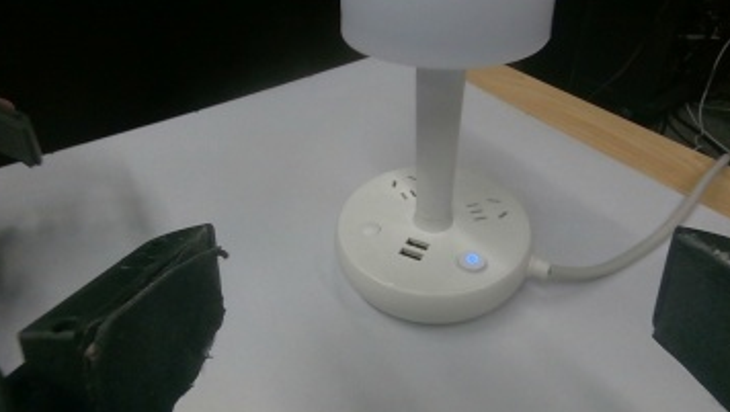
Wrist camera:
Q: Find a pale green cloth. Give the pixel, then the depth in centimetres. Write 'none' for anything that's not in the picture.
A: none
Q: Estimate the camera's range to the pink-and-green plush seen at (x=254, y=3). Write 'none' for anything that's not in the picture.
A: none
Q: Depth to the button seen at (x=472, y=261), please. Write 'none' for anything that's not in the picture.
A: 23.7 cm
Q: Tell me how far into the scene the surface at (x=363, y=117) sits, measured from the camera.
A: 42.4 cm
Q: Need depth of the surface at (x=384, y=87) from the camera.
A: 47.1 cm
